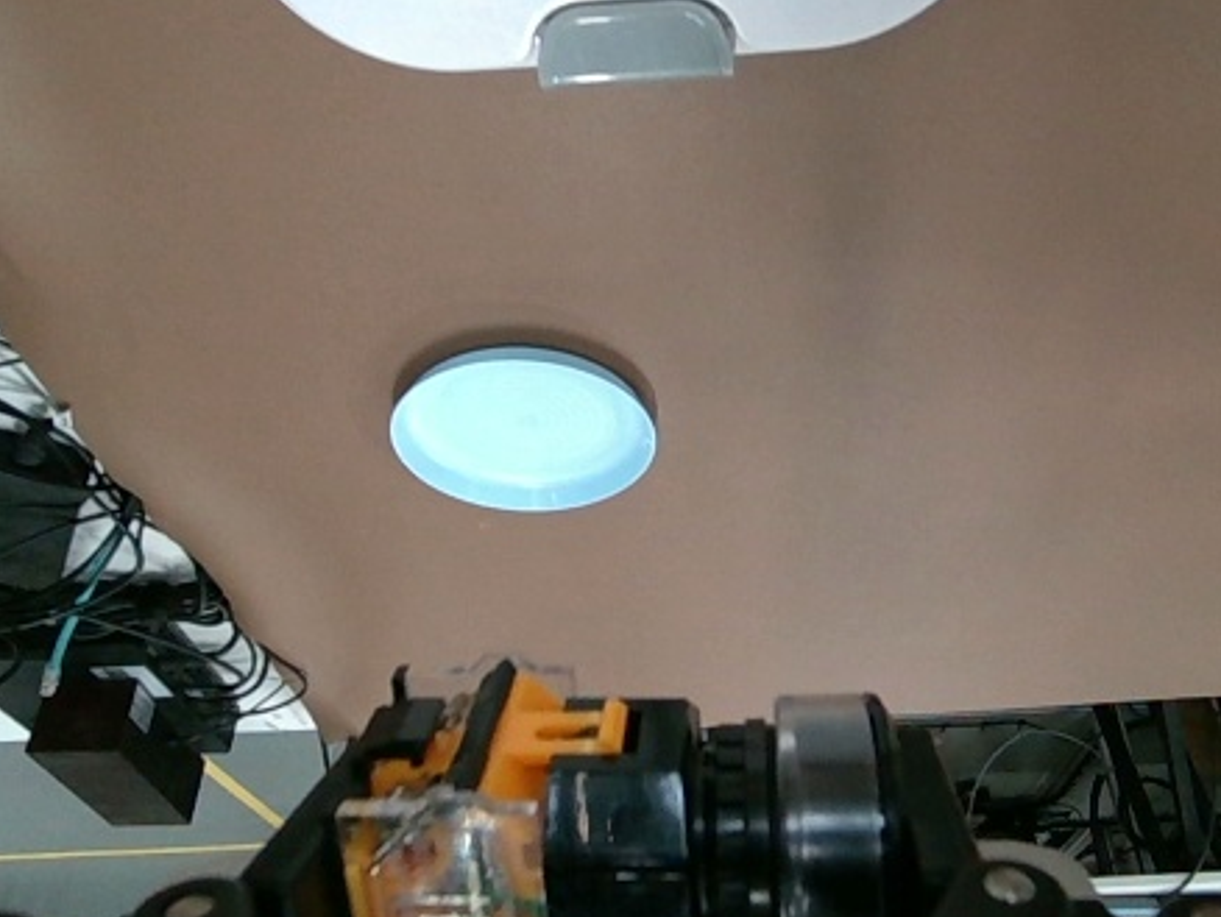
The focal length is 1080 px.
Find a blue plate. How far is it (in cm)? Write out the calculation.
Pixel: (522, 430)
Edges: (391, 429), (656, 429)
Apparent size = 656 − 391 = 265 px
Real size ≈ 18.6 cm
Distance = focal length × real size / apparent size = 1080 × 18.6 / 265 = 75.8 cm
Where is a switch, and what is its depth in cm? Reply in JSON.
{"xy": [558, 859], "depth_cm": 12.3}
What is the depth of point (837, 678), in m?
1.178
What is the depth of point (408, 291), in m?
0.664
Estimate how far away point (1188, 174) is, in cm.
61.5
